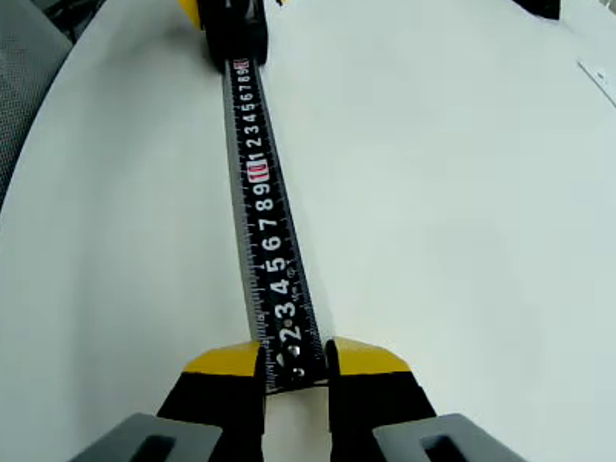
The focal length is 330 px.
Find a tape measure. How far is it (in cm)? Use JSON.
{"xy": [277, 292], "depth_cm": 13.1}
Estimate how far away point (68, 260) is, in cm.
15.1
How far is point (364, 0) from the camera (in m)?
0.29
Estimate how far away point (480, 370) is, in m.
0.11
